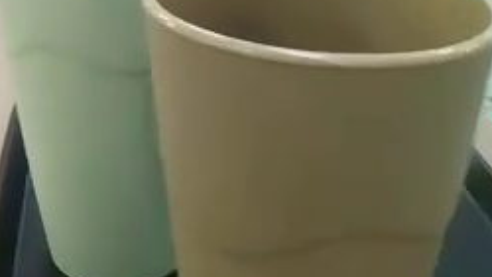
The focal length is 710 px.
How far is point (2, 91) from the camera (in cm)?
45.7
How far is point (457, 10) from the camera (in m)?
0.184
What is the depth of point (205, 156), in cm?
15.2
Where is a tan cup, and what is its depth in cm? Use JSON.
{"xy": [319, 73], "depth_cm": 13.3}
